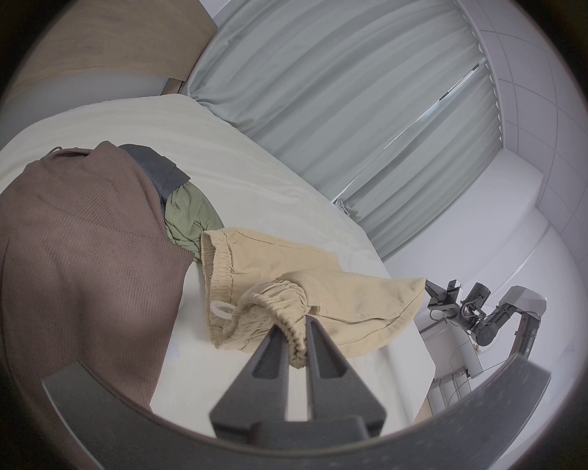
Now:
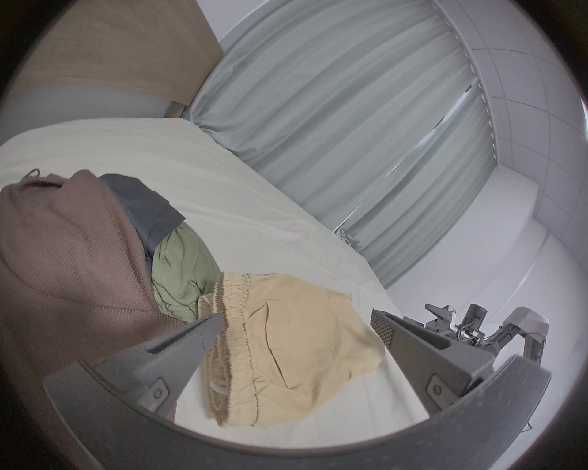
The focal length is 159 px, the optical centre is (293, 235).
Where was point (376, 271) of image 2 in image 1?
[373, 242]
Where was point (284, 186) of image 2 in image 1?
[282, 155]
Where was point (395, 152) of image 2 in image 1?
[395, 124]
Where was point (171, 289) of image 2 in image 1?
[181, 227]
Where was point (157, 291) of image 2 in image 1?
[169, 229]
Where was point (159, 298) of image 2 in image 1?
[170, 235]
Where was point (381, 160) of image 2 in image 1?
[381, 131]
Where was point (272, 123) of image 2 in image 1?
[269, 94]
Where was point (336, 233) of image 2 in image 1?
[335, 203]
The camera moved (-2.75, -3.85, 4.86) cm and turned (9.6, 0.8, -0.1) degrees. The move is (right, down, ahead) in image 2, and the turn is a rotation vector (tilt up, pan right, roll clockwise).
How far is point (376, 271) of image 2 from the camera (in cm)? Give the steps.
Same point in image 1: (373, 242)
Lens distortion: too large to triangulate
Estimated depth ≈ 175.7 cm
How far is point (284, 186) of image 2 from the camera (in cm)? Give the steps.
Same point in image 1: (282, 155)
Lens distortion: small
Corrected for the turn = (282, 155) rotated by (-9.6, -0.8, 0.1) degrees = (281, 186)
Parallax in x = 281 - 284 = -3 px, too small to triangulate
Estimated depth ≈ 112.3 cm
